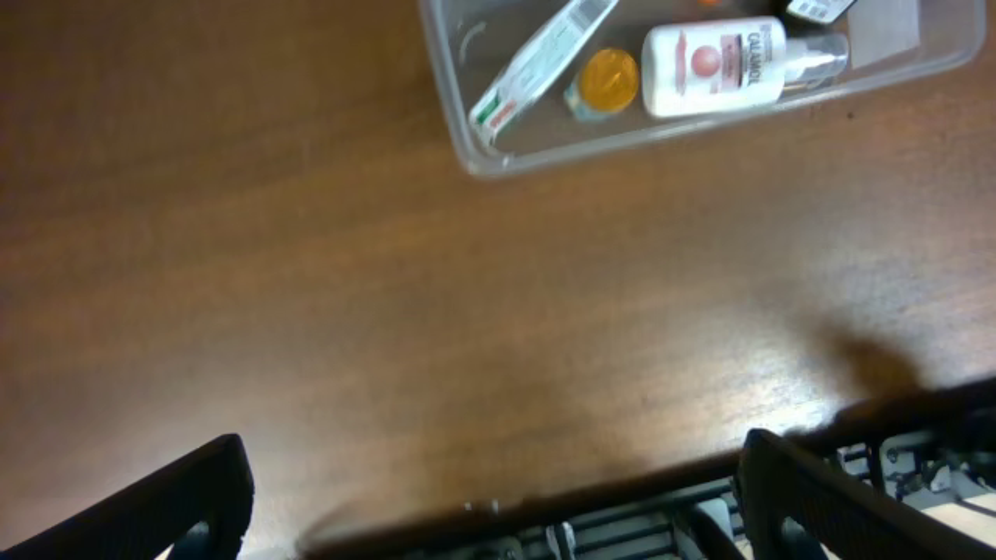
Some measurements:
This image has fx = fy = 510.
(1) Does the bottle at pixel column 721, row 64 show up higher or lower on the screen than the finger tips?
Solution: Higher.
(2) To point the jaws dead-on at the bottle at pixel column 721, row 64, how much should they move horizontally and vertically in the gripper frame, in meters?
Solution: Right by 0.156 meters, then up by 0.054 meters.
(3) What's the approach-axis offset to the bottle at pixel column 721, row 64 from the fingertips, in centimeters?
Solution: About 31.5 centimeters.
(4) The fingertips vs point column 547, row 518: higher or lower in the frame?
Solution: Higher.
